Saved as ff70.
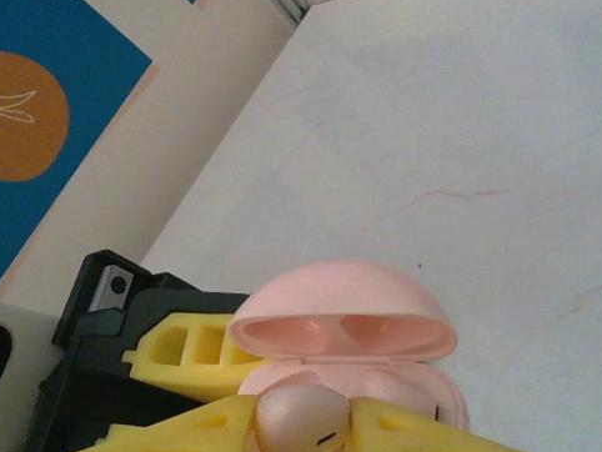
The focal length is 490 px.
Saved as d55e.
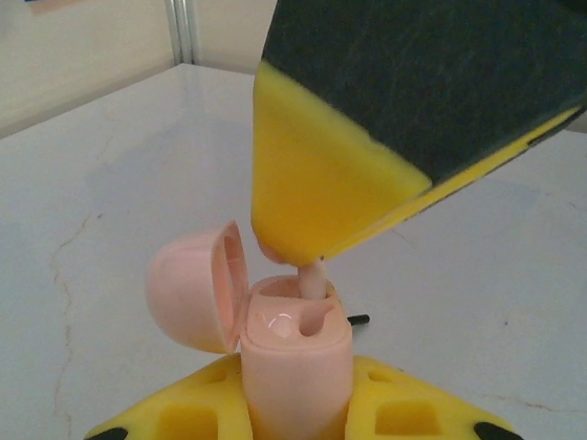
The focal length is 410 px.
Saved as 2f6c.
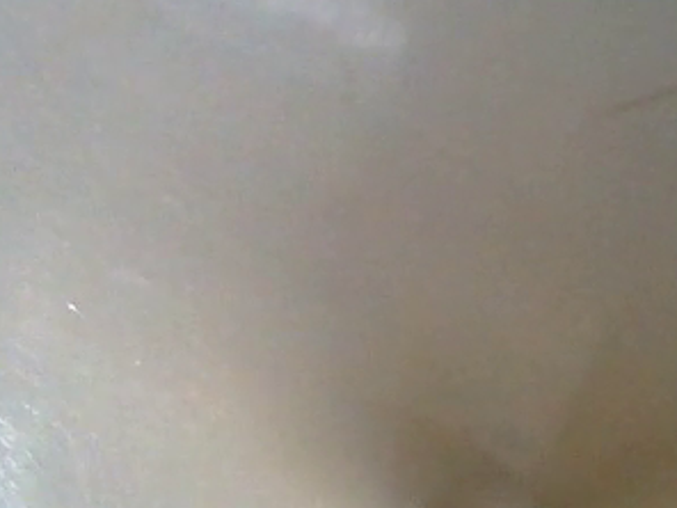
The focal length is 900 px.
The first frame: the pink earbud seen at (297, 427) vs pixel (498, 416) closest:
The pink earbud seen at (297, 427)
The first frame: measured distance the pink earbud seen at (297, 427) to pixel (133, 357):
7.1 cm
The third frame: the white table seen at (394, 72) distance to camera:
6.2 cm
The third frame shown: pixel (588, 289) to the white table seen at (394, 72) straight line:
2.2 cm
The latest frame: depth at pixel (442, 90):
6.1 cm
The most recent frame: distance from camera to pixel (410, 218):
6.9 cm
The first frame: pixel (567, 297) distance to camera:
29.9 cm
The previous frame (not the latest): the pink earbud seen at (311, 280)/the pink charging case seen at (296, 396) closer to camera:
The pink charging case
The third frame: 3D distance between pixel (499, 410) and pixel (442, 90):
3.2 cm
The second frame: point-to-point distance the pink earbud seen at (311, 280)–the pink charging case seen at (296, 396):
2.6 cm
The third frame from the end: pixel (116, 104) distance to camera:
70.8 cm
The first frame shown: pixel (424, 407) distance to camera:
9.1 cm
